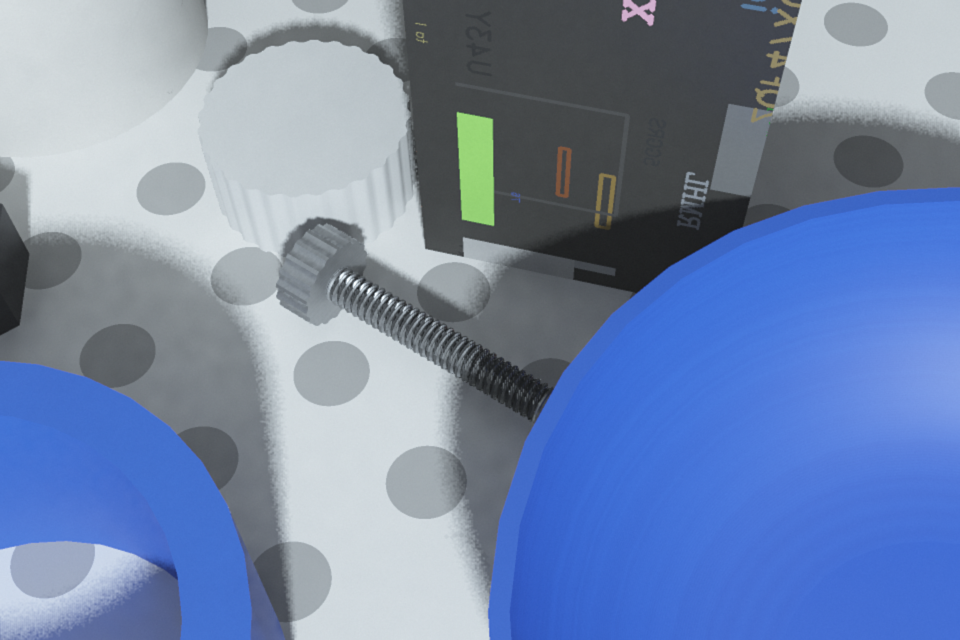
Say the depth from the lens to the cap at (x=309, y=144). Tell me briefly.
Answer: That's 24.9 cm.
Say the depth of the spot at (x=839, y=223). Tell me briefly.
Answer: That's 20.7 cm.
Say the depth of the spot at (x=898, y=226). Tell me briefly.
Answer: That's 21.0 cm.
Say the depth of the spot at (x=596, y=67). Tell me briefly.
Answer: That's 20.3 cm.
